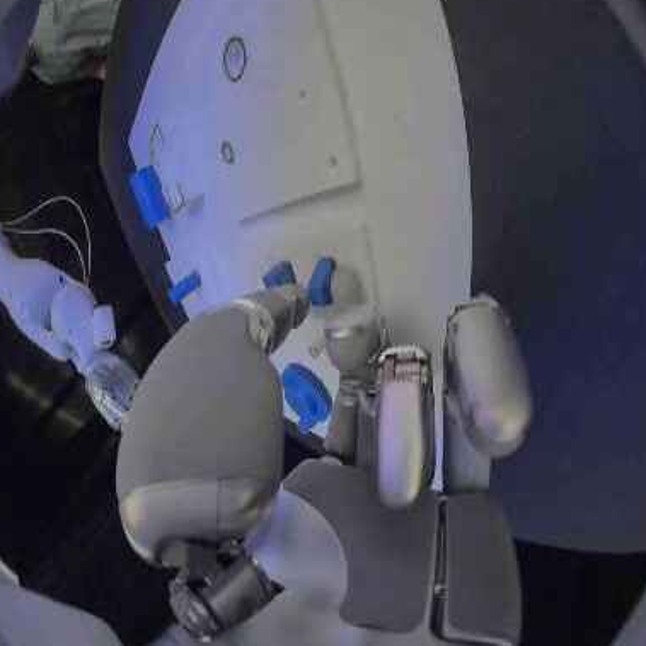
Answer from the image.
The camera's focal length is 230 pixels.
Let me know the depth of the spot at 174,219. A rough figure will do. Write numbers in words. twenty-four centimetres
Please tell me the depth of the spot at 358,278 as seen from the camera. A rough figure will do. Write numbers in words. thirteen centimetres
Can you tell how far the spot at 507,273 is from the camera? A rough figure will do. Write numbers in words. nine centimetres
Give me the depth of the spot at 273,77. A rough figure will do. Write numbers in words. nine centimetres
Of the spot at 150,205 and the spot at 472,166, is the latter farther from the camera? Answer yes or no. no
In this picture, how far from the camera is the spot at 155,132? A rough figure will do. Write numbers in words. fifteen centimetres
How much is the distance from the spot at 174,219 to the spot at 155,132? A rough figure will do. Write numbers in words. ten centimetres
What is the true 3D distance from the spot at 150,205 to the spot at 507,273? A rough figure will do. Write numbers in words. thirty-three centimetres
